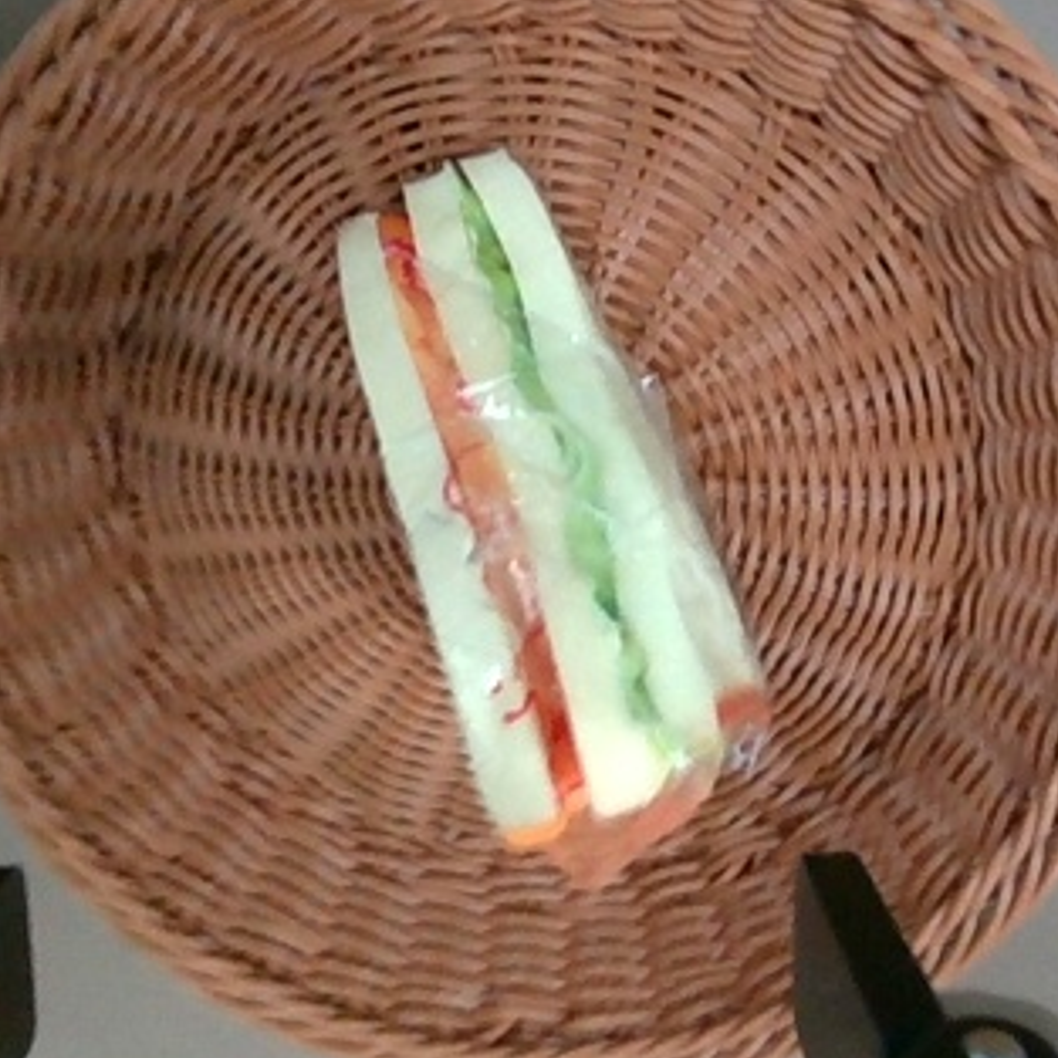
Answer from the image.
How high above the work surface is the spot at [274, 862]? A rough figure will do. 30 millimeters
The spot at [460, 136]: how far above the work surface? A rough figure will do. 16 millimeters
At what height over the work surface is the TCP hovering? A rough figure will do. 183 millimeters
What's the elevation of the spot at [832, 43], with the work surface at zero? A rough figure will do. 39 millimeters
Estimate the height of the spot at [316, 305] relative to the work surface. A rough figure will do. 18 millimeters
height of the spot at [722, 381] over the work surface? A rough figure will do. 20 millimeters
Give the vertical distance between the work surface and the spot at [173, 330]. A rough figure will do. 16 millimeters
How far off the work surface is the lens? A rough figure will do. 330 millimeters
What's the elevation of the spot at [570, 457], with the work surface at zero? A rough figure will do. 91 millimeters
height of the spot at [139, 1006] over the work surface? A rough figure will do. 0 millimeters
